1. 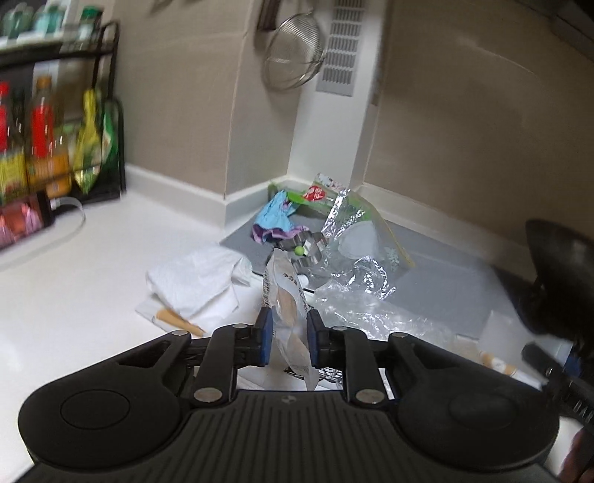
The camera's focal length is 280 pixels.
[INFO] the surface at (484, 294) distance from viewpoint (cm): 40.6
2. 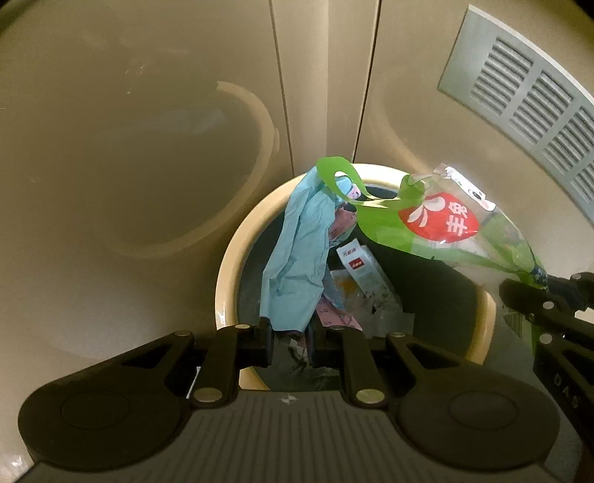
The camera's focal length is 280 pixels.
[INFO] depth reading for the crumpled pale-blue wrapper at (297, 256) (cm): 14.8
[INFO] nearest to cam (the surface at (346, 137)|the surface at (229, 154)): surface at (229, 154)
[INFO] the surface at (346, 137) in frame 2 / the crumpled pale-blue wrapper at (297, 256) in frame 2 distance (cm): 23.2
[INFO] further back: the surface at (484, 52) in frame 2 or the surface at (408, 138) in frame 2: surface at (408, 138) in frame 2
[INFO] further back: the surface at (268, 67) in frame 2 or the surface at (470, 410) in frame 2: surface at (268, 67) in frame 2
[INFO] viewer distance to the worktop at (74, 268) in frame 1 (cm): 31.3
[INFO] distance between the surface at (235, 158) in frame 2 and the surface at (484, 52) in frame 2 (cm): 21.4
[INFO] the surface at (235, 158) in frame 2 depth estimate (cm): 20.8
